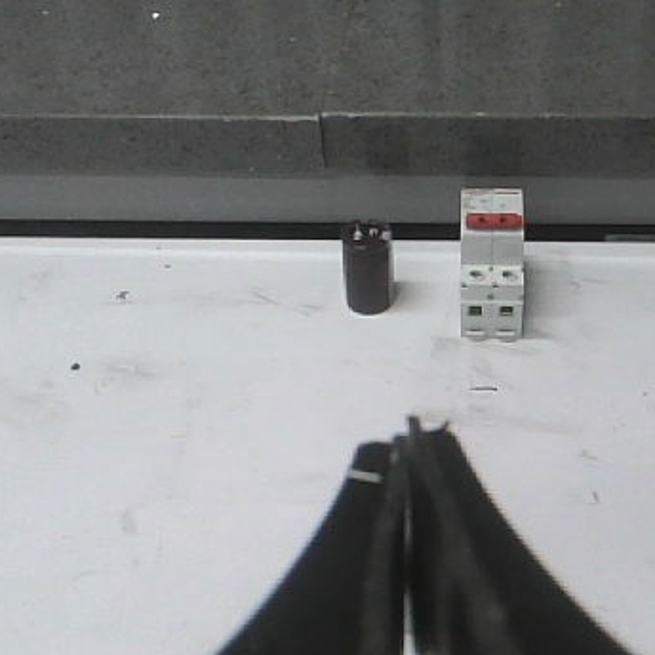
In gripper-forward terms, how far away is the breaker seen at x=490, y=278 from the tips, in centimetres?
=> 38.9
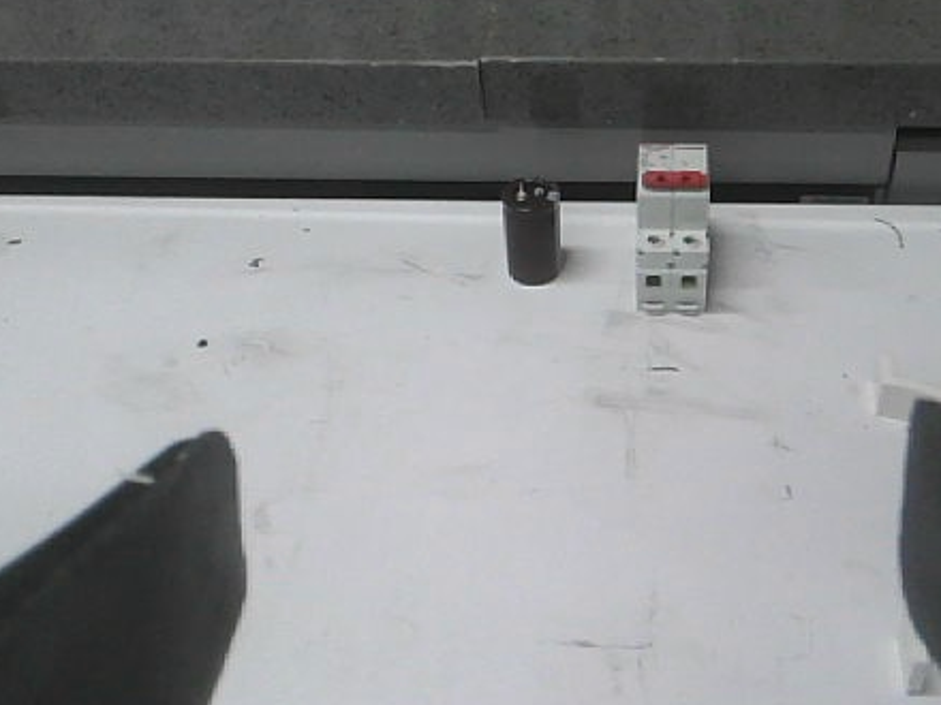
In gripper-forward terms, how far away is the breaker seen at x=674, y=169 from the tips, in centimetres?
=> 40.5
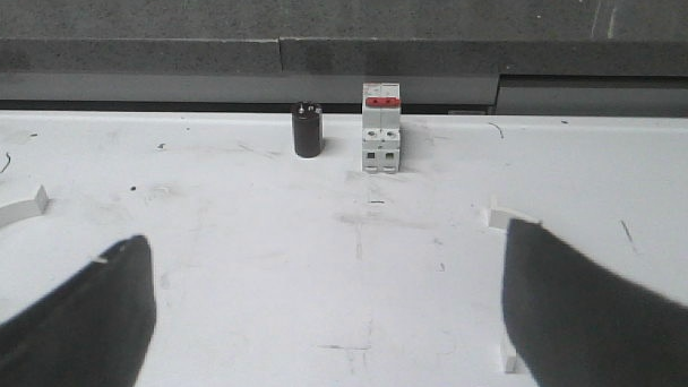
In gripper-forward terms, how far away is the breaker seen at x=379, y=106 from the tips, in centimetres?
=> 39.3
